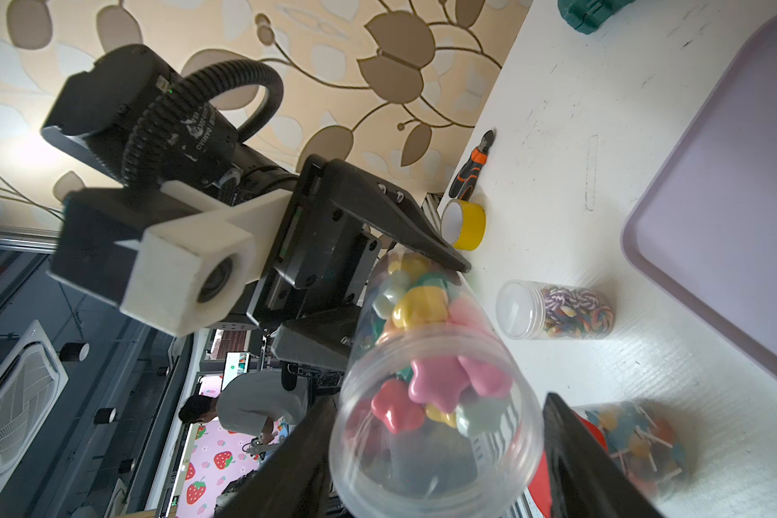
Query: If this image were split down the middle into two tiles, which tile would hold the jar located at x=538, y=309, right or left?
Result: Right
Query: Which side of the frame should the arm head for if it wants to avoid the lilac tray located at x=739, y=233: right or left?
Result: Left
